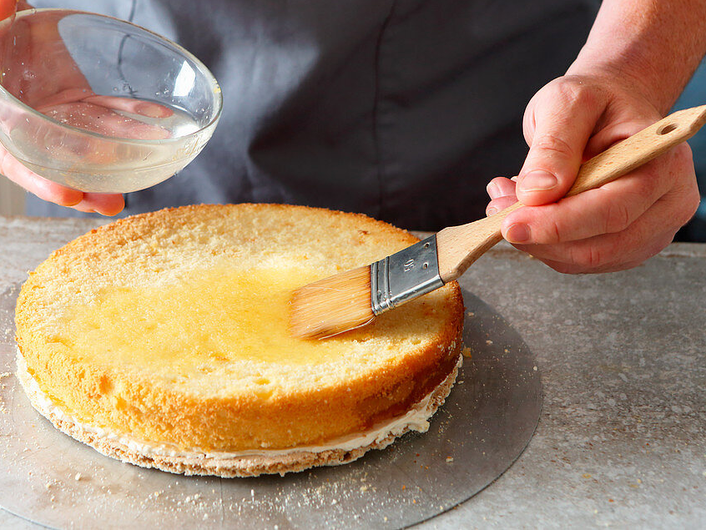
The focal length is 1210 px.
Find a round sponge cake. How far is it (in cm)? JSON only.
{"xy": [229, 345], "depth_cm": 62.6}
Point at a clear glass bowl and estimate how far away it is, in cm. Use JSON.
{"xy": [93, 99], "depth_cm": 69.8}
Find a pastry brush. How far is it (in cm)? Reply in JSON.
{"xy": [461, 244], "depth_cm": 61.6}
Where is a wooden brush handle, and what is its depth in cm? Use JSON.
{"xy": [587, 179], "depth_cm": 60.4}
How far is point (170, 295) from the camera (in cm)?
66.8
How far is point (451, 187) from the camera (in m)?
0.899
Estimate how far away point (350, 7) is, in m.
0.828
